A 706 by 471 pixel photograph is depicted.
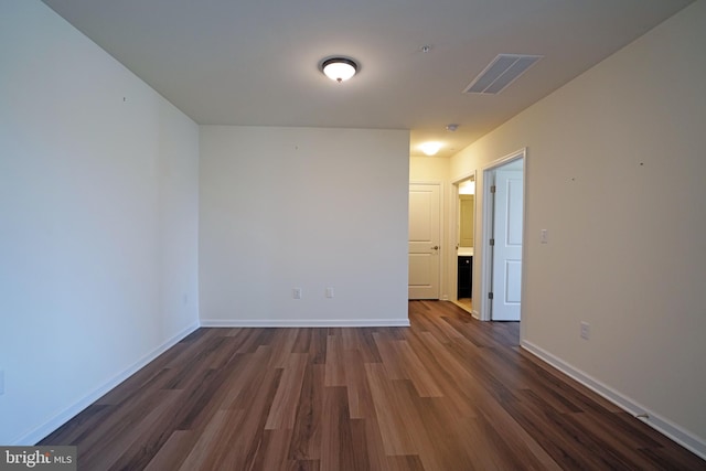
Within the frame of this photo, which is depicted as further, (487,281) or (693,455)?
(487,281)

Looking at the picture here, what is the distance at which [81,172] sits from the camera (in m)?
1.99

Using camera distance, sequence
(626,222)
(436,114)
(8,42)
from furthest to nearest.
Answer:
(436,114) → (626,222) → (8,42)

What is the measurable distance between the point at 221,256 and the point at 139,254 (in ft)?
3.86

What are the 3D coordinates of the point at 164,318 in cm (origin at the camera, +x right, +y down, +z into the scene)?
(-194, 86, 303)

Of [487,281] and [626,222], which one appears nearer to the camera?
[626,222]

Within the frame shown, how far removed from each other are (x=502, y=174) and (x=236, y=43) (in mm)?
3495

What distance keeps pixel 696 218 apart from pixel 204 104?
159 inches

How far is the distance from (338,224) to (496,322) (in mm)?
2579

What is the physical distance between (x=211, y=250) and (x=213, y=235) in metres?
0.20

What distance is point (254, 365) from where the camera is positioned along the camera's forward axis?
2.69m

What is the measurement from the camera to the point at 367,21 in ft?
6.09

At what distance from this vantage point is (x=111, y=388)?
2248 millimetres

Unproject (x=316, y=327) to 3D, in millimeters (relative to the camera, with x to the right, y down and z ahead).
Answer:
(-479, 1187, 3801)

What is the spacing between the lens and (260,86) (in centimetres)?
270

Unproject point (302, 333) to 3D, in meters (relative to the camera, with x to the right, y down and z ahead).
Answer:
(-0.61, 1.19, 3.56)

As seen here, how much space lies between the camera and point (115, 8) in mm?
1756

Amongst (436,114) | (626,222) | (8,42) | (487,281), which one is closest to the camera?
(8,42)

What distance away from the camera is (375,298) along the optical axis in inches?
152

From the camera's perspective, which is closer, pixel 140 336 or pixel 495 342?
pixel 140 336

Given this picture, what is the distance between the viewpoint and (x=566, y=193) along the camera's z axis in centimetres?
261

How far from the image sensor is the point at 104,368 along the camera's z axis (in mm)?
2195

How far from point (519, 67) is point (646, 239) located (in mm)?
1547
